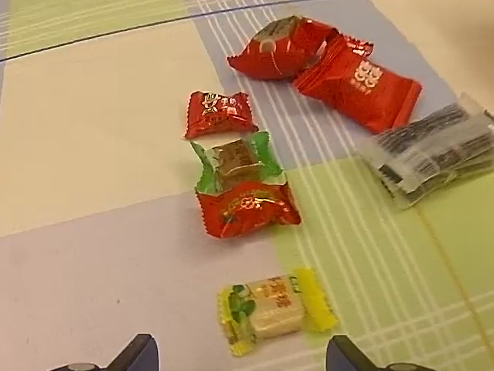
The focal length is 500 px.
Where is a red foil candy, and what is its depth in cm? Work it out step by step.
Position in the image: (209, 114)
Opposite edges: (187, 116), (250, 108)
Span in pixels = √((250 − 187)² + (116 − 108)²) = 64 px
Actual span ≈ 3.6 cm
Distance = focal length × actual span ÷ span in pixels = 500 × 3.6 ÷ 64 = 28.1 cm
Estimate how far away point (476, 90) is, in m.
0.307
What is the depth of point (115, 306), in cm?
21.7
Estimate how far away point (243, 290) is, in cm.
20.8
